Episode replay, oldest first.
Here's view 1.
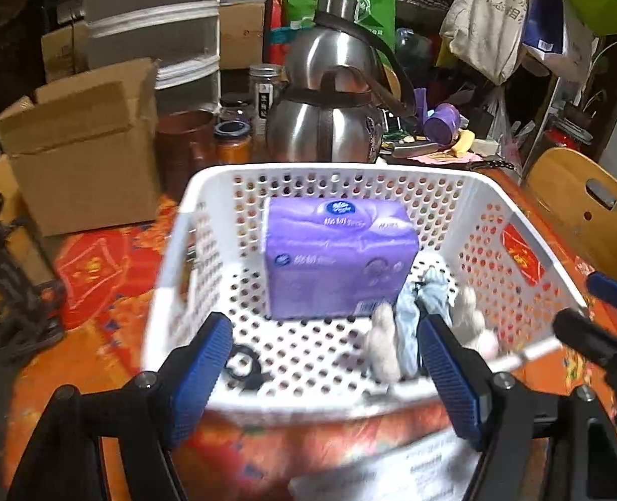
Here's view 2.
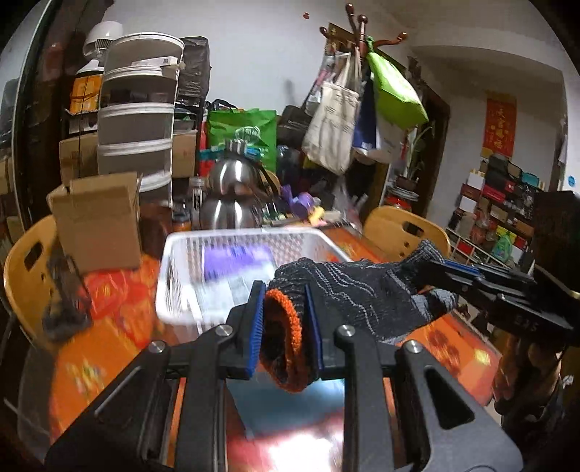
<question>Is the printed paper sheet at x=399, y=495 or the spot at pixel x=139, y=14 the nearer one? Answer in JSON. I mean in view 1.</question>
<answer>{"answer": "printed paper sheet at x=399, y=495"}</answer>
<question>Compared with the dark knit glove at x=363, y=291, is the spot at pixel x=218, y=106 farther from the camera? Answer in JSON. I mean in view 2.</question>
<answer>{"answer": true}</answer>
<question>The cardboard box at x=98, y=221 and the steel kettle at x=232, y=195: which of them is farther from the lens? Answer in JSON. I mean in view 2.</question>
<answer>{"answer": "steel kettle"}</answer>
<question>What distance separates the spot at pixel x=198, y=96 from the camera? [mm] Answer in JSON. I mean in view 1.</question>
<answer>{"answer_mm": 436}</answer>
